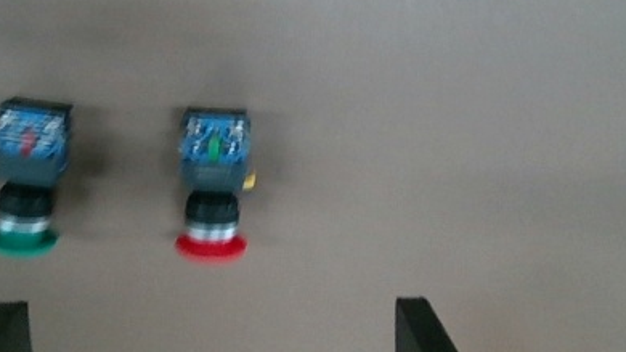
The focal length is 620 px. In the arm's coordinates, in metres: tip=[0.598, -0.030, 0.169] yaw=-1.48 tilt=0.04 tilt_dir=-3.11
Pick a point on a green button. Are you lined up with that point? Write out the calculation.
Green button: at (26, 176)
Going straight down, the gripper lands at: (231, 151)
Error right in the image: about -0.106 m
Error up in the image: about -0.011 m
Image right, in the arm's axes = (cos(yaw), sin(yaw)) = (cos(-1.48), sin(-1.48)) = (0.091, -0.996)
Image up, in the arm's axes = (-sin(yaw), cos(yaw)) = (0.996, 0.091)
Move = error right * image right + error up * image up = -0.106 * (0.091, -0.996) + (-0.011) * (0.996, 0.091) = (-0.021, 0.105) m
Target = tip + move = (0.598, -0.030) + (-0.021, 0.105) = (0.577, 0.075) m
Length of the move = sqrt((-0.021)^2 + 0.105^2) = 0.107 m
Lined up (within 0.02 m)? 0.107 >= 0.02, so no
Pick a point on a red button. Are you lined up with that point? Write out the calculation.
Red button: at (212, 180)
Going straight down, the gripper lands at: (231, 151)
Error right in the image: about -0.011 m
Error up in the image: about -0.016 m
Image right, in the arm's axes = (cos(yaw), sin(yaw)) = (cos(-1.48), sin(-1.48)) = (0.091, -0.996)
Image up, in the arm's axes = (-sin(yaw), cos(yaw)) = (0.996, 0.091)
Move = error right * image right + error up * image up = -0.011 * (0.091, -0.996) + (-0.016) * (0.996, 0.091) = (-0.017, 0.009) m
Target = tip + move = (0.598, -0.030) + (-0.017, 0.009) = (0.581, -0.021) m
Length of the move = sqrt((-0.017)^2 + 0.009^2) = 0.019 m
Lined up (within 0.02 m)? 0.019 < 0.02, so yes
